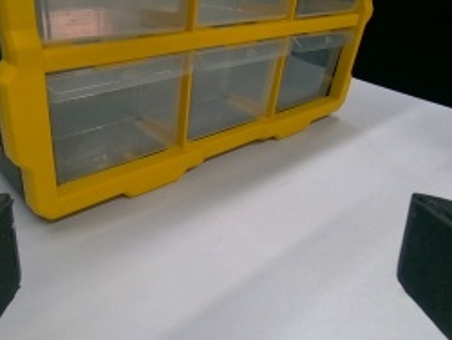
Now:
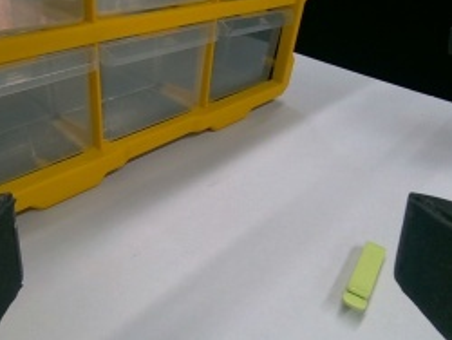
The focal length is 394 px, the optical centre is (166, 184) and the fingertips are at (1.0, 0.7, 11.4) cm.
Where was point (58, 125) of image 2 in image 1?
[141, 126]
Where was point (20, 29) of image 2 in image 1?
[135, 34]
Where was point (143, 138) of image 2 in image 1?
[218, 140]
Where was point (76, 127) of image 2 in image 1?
[160, 127]
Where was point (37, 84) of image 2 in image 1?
[145, 81]
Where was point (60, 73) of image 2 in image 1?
[164, 73]
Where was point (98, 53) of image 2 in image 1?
[193, 59]
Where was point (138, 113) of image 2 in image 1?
[211, 118]
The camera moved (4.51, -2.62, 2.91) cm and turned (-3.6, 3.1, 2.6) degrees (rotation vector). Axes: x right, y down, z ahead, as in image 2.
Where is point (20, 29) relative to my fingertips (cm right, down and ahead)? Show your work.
Match in image 1: (135, 34)
Lens distortion: small
With the camera's turn undone = (135, 34) rotated by (3.6, -3.1, -2.6) degrees = (105, 6)
Parallax in x = 105 - 20 = 85 px
Pixels from centre = 105 - 166 = -61 px
Depth = (focal length * move right - pixels from centre * move ahead) / parallax = (394 * 4.51 - (-61) * 2.91) / 85 = (1776.94 - (-177.51)) / 85 = 1954.45 / 85 = 23.0 cm
Right of the camera = (x - centre x) * depth / focal length = (20 - 166) * 23.0 / 394 = -8.5 cm
Down from the camera = (y - centre y) * depth / focal length = (29 - 184) * 23.0 / 394 = -9.0 cm
From the fingertips = (right, down, depth) - fingertips = (-8.5, -9.0, 23.0) - (1.0, 0.7, 11.4) = (-9.5, -9.7, 11.6) cm
Would the fingertips close on that exact spot? no
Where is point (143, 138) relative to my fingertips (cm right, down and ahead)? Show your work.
Match in image 1: (218, 140)
Lens distortion: small
With the camera's turn undone = (218, 140) rotated by (3.6, -3.1, -2.6) degrees = (194, 113)
Parallax in x = 194 - 143 = 51 px
Pixels from centre = 194 - 166 = 28 px
Depth = (focal length * move right - pixels from centre * move ahead) / parallax = (394 * 4.51 - 28 * 2.91) / 51 = (1776.94 - 81.48) / 51 = 1695.46 / 51 = 33.2 cm
Right of the camera = (x - centre x) * depth / focal length = (143 - 166) * 33.2 / 394 = -1.9 cm
Down from the camera = (y - centre y) * depth / focal length = (138 - 184) * 33.2 / 394 = -3.9 cm
From the fingertips = (right, down, depth) - fingertips = (-1.9, -3.9, 33.2) - (1.0, 0.7, 11.4) = (-2.9, -4.6, 21.8) cm
Would the fingertips close on that exact spot? no
